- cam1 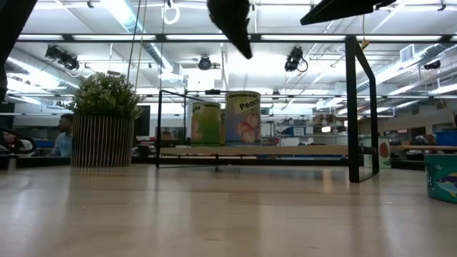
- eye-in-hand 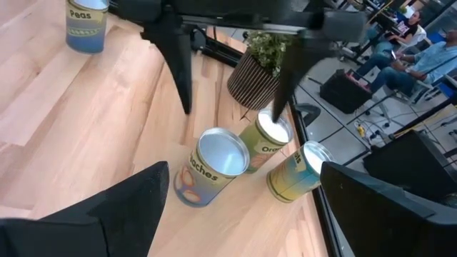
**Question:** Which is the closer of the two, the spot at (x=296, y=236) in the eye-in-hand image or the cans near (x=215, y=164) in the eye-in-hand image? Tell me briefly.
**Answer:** Going with the cans near (x=215, y=164) in the eye-in-hand image.

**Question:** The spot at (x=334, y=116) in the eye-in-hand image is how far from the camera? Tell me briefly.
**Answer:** About 2820 millimetres from the camera.

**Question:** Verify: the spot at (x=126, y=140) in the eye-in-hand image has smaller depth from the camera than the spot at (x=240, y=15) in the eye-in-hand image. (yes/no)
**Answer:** no

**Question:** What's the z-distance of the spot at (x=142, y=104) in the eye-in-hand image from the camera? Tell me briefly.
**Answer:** Estimated at 444 millimetres.

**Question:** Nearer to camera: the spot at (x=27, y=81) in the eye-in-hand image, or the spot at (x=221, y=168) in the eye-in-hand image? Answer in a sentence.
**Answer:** The spot at (x=221, y=168) in the eye-in-hand image is closer.

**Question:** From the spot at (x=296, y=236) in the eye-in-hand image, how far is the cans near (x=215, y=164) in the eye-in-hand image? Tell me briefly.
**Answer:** Approximately 267 millimetres.

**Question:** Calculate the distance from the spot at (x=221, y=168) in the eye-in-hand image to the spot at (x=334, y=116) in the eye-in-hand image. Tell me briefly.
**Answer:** Straight line: 2888 millimetres.

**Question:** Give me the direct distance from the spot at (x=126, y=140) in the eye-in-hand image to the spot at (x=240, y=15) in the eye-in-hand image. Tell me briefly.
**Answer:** Looks like 293 millimetres.

